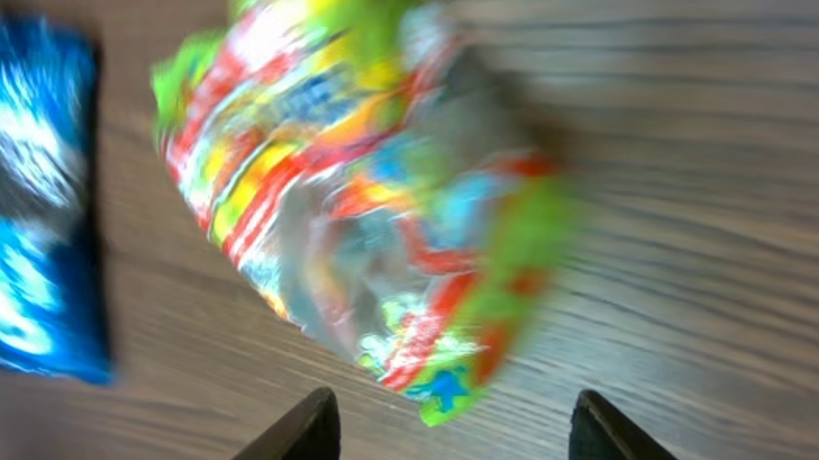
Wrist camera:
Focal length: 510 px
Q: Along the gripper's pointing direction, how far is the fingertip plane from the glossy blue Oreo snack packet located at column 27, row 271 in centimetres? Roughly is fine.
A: 12 cm
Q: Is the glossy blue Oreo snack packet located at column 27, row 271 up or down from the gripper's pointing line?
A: Down
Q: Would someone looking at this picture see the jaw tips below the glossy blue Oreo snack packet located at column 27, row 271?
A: Yes
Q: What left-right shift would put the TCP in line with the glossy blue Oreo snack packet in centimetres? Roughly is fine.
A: Left by 19 cm
